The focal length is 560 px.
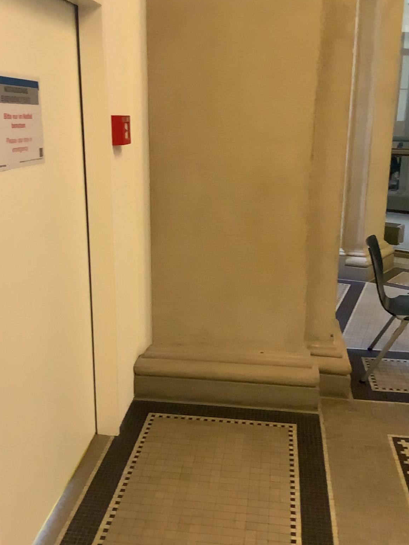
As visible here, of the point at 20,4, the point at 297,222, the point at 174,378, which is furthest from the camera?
the point at 174,378

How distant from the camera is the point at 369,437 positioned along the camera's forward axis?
2830mm

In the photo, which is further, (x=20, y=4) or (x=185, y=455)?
(x=185, y=455)

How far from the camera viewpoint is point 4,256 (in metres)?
1.77

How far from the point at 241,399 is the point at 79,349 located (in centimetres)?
99

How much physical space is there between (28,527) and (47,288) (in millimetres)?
867

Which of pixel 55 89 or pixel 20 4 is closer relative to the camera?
pixel 20 4

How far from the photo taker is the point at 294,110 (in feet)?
9.05

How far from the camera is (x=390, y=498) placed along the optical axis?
2404mm

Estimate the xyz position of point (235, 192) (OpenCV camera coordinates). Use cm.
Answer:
(16, -41, 292)

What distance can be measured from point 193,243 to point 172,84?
0.83 metres

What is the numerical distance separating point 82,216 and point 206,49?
104cm

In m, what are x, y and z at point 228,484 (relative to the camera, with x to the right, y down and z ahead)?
(0.10, 0.92, 2.49)

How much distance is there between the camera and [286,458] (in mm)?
2676

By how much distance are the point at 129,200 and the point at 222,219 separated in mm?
507

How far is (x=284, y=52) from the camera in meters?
2.69

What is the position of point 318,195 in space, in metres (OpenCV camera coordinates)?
(0.61, -0.41, 3.01)

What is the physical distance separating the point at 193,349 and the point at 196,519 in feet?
3.45

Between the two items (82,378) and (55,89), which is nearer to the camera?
(55,89)

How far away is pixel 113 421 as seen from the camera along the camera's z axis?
9.77 feet

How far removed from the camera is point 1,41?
5.59 feet

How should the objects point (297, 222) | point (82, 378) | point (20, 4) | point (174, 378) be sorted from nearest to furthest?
point (20, 4) → point (82, 378) → point (297, 222) → point (174, 378)

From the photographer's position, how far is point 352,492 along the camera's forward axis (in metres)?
2.44
